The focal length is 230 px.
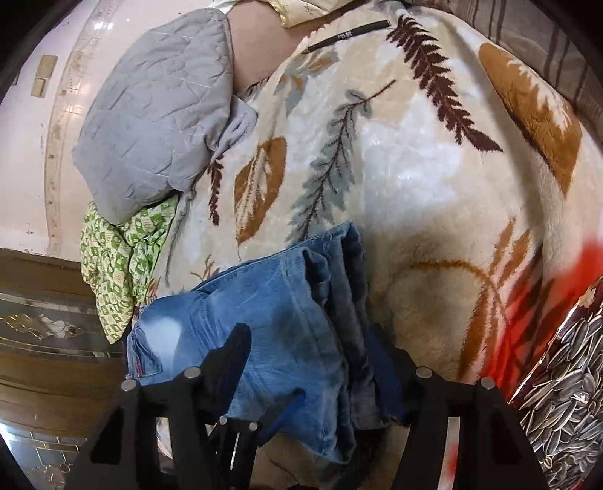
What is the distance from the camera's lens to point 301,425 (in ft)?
0.491

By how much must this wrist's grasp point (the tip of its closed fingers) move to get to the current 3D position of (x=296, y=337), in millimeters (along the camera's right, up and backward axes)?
(-7, -14, -29)

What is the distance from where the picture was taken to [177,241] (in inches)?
16.81

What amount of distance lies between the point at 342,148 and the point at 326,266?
0.114m

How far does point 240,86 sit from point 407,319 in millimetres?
481

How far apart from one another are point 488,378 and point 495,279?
51 millimetres

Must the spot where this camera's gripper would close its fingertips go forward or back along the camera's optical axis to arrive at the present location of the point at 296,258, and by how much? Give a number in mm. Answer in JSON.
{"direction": "forward", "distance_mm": 22}

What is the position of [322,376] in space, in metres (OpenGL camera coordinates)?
(0.012, -0.075, -0.145)

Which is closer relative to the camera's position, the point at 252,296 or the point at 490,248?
the point at 490,248

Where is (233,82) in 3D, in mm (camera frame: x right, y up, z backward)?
(-139, 356, -330)

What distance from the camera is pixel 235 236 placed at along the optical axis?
0.289 meters

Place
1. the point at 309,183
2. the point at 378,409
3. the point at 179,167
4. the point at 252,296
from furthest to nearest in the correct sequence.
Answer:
the point at 179,167
the point at 309,183
the point at 252,296
the point at 378,409

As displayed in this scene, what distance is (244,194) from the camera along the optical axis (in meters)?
0.274

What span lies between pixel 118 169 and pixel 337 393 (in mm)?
558

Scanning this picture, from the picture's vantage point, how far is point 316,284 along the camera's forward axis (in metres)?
0.148

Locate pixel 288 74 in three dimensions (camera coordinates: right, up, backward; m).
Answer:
(-0.027, 0.304, -0.274)

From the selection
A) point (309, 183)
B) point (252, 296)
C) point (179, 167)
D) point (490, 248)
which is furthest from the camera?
point (179, 167)

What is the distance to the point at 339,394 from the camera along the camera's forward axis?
0.135 meters

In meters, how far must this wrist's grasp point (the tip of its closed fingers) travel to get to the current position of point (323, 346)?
0.025

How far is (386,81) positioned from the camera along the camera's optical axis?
16.3 cm

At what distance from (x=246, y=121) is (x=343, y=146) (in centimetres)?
21.2

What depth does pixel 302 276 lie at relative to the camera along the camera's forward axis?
5.78 inches

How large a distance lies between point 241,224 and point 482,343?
26.1 cm

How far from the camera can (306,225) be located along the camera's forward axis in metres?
0.219

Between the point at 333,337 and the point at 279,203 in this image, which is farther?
the point at 279,203

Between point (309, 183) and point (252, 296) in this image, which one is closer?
point (252, 296)

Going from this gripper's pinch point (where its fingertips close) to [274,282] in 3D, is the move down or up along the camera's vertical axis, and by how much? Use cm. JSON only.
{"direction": "up", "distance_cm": 2.5}
